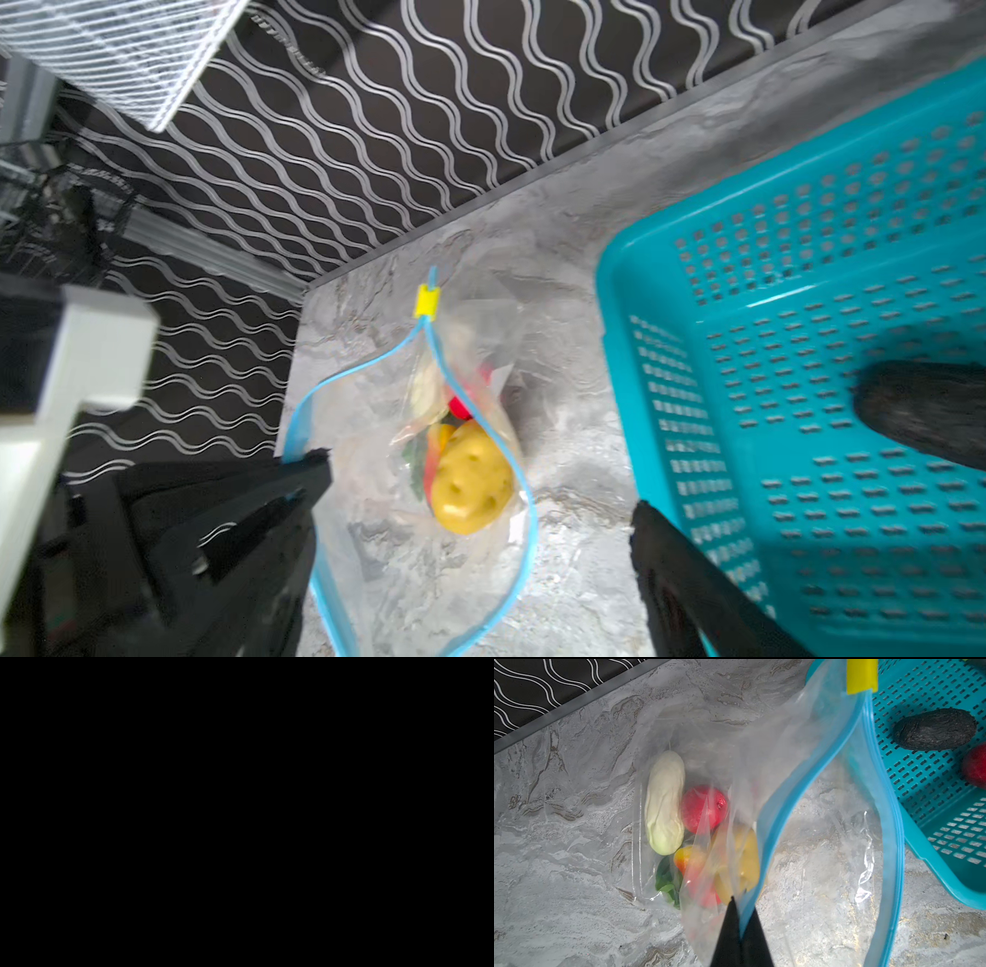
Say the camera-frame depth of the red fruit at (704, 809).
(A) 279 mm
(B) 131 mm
A
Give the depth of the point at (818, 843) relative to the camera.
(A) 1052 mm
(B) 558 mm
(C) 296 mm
C
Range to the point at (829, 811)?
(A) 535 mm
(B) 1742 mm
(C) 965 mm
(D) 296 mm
D
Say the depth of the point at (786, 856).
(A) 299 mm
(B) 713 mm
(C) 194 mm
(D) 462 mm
A
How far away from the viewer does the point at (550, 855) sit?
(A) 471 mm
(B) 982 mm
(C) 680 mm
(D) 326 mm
D
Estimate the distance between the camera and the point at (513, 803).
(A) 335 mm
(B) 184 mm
A
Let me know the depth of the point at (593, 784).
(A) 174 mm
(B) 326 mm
B
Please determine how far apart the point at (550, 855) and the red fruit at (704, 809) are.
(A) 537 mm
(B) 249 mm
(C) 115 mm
B
